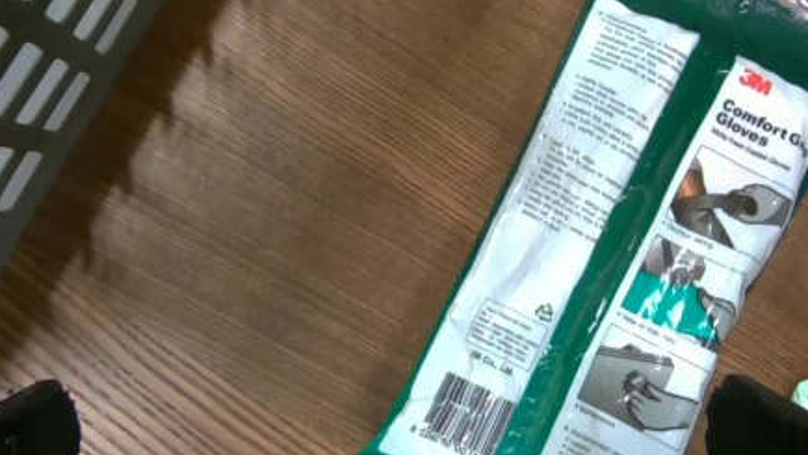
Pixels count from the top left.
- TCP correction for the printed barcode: 1.3 inches right and 5.2 inches down
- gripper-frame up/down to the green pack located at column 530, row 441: 5.7 inches down
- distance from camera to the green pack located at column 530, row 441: 10.7 inches
